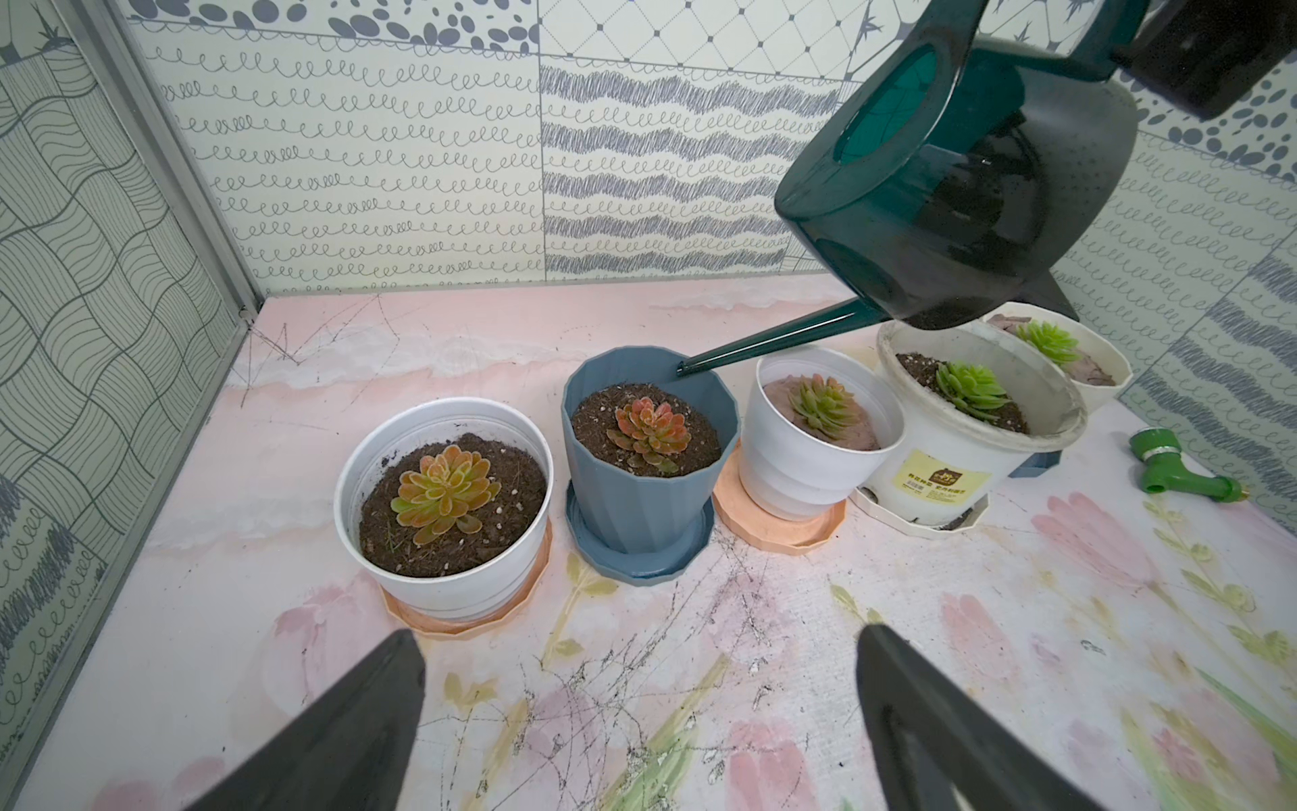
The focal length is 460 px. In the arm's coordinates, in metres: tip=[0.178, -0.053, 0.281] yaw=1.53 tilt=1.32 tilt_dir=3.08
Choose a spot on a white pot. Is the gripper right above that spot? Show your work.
White pot: at (808, 450)
Spot straight below the gripper: below the image
Offset right in the image ~ 0.144 m
Offset up in the image ~ 0.198 m
Image right, in the arm's axes = (cos(yaw), sin(yaw)) = (cos(1.53), sin(1.53)) = (0.041, 0.999)
Image up, in the arm's axes = (-sin(yaw), cos(yaw)) = (-0.999, 0.041)
Move = offset right * image right + offset up * image up = 0.144 * (0.041, 0.999) + 0.198 * (-0.999, 0.041) = (-0.192, 0.152) m
New position = tip + move = (0.178, -0.053) + (-0.192, 0.152) = (-0.014, 0.099) m
Distance to move = sqrt((-0.192)**2 + 0.152**2) = 0.245 m
Lined up (within 0.02 m)? 0.245 >= 0.02, so no
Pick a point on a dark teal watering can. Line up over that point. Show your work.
Dark teal watering can: at (968, 183)
Spot straight below the gripper: below the image
Offset right in the image ~ 0.177 m
Offset up in the image ~ 0.217 m
Image right, in the arm's axes = (cos(yaw), sin(yaw)) = (cos(1.53), sin(1.53)) = (0.041, 0.999)
Image up, in the arm's axes = (-sin(yaw), cos(yaw)) = (-0.999, 0.041)
Move = offset right * image right + offset up * image up = 0.177 * (0.041, 0.999) + 0.217 * (-0.999, 0.041) = (-0.210, 0.186) m
New position = tip + move = (0.178, -0.053) + (-0.210, 0.186) = (-0.032, 0.133) m
Distance to move = sqrt((-0.210)**2 + 0.186**2) = 0.281 m
Lined up before the move (within 0.02 m)? 0.281 >= 0.02, so no
